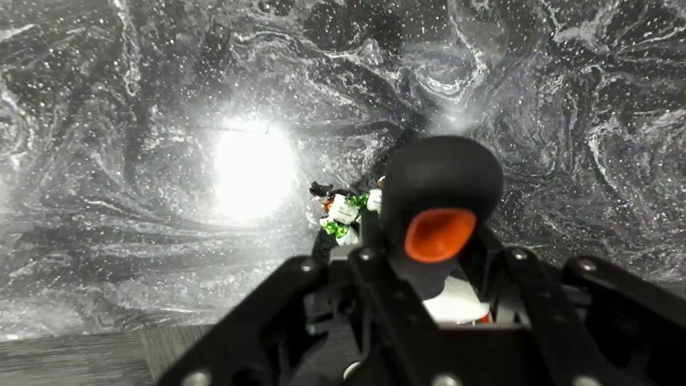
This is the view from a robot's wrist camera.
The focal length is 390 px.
From the lens, the spot at pixel (211,60) is about 0.29 m away.
The estimated depth of the spot at pixel (61,88) from the camera is 0.29 m.
When the spot at pixel (170,260) and the spot at pixel (93,39) are compared by distance to the camera, the closer is the spot at pixel (93,39).
The spot at pixel (577,125) lies at roughly 0.31 m from the camera.
